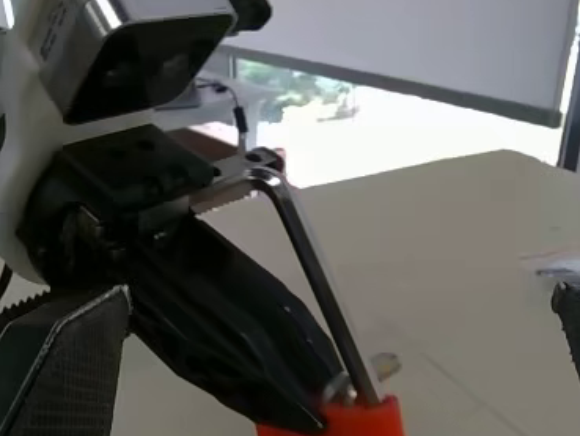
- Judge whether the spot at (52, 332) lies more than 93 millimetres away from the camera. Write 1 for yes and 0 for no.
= 0
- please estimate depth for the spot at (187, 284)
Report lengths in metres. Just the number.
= 0.144
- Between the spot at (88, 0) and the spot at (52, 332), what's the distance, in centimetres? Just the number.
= 8.2
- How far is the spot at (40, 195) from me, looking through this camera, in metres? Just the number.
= 0.162
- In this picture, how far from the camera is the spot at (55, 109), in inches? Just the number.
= 6.0
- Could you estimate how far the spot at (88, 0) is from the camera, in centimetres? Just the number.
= 12.9
